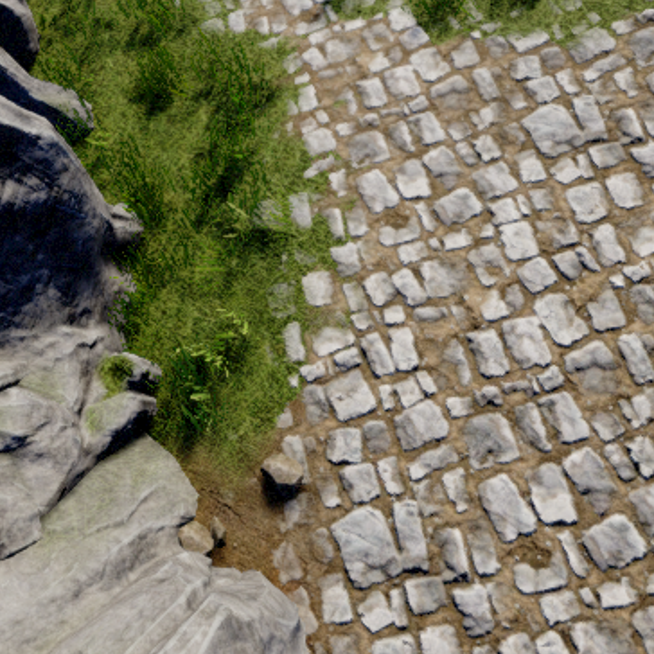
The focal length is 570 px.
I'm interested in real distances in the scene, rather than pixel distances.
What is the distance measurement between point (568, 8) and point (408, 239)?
2.91 meters

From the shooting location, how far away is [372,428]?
4847mm

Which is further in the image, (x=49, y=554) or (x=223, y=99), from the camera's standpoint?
(x=223, y=99)

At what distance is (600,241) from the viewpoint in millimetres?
5051

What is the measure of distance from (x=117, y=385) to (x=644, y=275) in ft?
14.3

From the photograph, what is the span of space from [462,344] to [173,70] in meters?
4.37

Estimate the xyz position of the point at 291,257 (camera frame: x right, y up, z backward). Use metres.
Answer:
(-0.33, 0.65, -5.19)

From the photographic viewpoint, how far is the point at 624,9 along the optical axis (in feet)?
17.8

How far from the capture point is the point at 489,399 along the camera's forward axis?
486cm

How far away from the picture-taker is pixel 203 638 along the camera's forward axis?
3.08 metres

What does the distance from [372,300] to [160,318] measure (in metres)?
1.89

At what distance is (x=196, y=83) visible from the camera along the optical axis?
602 centimetres

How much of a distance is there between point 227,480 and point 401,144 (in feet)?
11.1

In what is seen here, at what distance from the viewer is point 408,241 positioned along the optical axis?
5189mm

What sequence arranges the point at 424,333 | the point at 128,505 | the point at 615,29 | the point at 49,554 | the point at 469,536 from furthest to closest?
1. the point at 615,29
2. the point at 424,333
3. the point at 469,536
4. the point at 128,505
5. the point at 49,554

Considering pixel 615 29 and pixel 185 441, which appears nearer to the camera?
pixel 185 441

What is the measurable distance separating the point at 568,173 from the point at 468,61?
4.95ft

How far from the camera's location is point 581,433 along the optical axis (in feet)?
15.7

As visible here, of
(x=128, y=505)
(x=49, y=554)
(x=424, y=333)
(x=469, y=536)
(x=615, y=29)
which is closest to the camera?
(x=49, y=554)

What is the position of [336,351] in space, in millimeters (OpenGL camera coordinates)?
(64, -176, -4977)

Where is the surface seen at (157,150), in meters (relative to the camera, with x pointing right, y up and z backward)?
(-1.81, 1.89, -5.78)

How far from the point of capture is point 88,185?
428 centimetres

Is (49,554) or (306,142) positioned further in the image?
(306,142)
